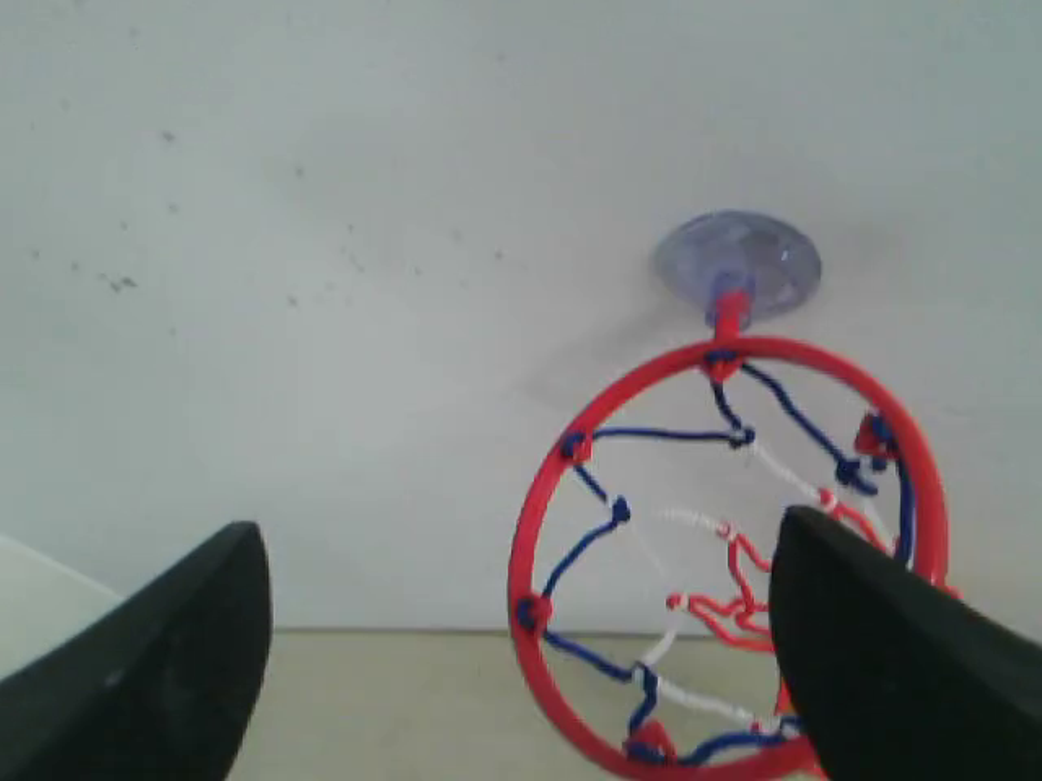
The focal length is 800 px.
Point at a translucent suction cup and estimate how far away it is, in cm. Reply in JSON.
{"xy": [736, 259], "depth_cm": 20.7}
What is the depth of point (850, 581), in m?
0.097
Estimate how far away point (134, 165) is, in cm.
24.5
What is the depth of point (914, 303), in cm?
20.6
